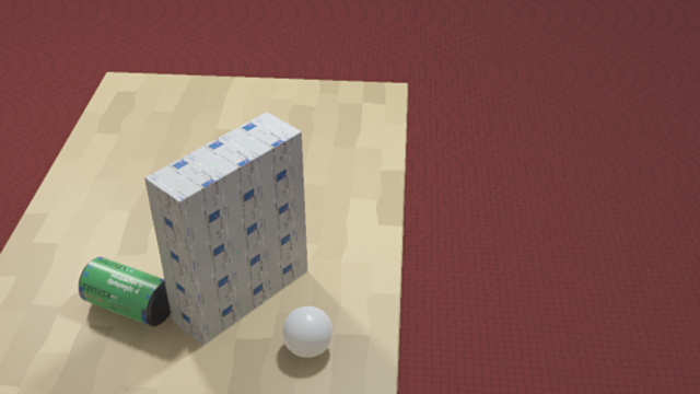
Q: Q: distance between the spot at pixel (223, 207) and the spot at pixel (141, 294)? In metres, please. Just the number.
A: 0.191
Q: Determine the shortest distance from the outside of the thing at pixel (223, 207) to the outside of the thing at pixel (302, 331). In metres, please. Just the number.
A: 0.073
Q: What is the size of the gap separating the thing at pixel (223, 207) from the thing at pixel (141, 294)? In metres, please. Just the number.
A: 0.006
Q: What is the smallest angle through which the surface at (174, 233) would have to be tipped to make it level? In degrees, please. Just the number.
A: 90
